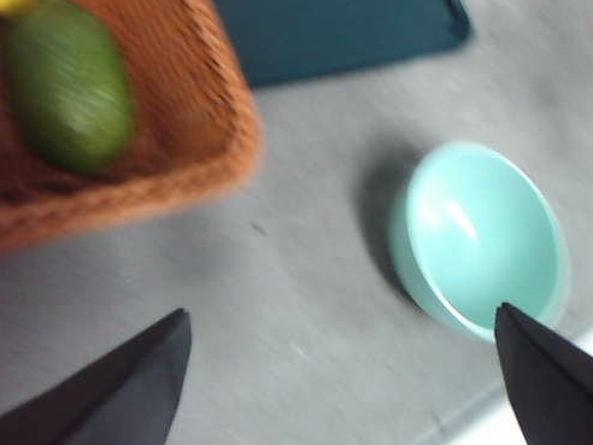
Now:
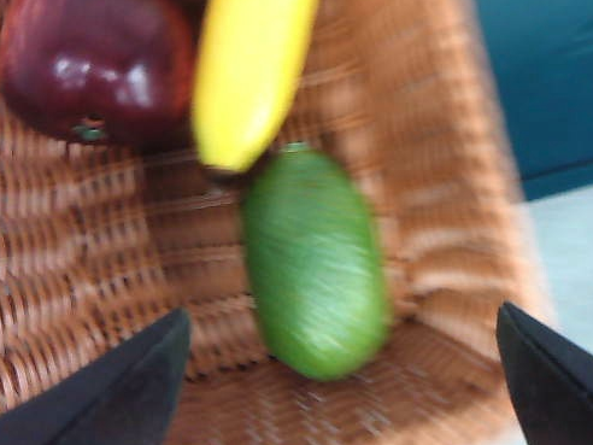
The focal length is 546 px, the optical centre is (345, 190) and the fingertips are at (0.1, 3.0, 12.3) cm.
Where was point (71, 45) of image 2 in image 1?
out of view
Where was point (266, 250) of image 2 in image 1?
[27, 60]
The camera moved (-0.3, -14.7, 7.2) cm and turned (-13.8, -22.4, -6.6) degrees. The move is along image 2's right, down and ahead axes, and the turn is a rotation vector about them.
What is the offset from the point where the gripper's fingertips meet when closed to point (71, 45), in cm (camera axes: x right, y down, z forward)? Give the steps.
In image 1: out of view, so can't triangulate
Depth ≈ 17.0 cm
Right of the camera = (x − centre x) × depth ÷ focal length = (71 − 345) × 17.0 ÷ 546 = -8.5 cm
Down from the camera = (y − centre y) × depth ÷ focal length = (45 − 190) × 17.0 ÷ 546 = -4.5 cm
From the fingertips = (right, down, depth) − fingertips = (-8.5, -4.5, 17.0) − (0.1, 3.0, 12.3) = (-8.6, -7.5, 4.7) cm
Would closing now pinch that exact spot? no
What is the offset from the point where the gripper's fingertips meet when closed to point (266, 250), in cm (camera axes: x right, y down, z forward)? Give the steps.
In image 1: (27, 60)
Lens distortion: small
Corrected for the turn = (27, 60) rotated by (13.8, 22.4, 6.6) degrees = (278, -87)
Shift in y = -87 − 250 = -337 px
Pixels from centre = -87 − 190 = -277 px
Depth = (focal length × move down − pixels from centre × move ahead) ÷ shift = (546 × (-14.7) − (-277) × 7.2) ÷ (-337) = (-8026.2 − (-1994.4)) ÷ (-337) = -6031.8 ÷ (-337) = 17.9 cm
Right of the camera = (x − centre x) × depth ÷ focal length = (266 − 345) × 17.9 ÷ 546 = -2.6 cm
Down from the camera = (y − centre y) × depth ÷ focal length = (250 − 190) × 17.9 ÷ 546 = 2.0 cm
From the fingertips = (right, down, depth) − fingertips = (-2.6, 2.0, 17.9) − (0.1, 3.0, 12.3) = (-2.7, -1.0, 5.6) cm
Would closing now pinch that exact spot? no
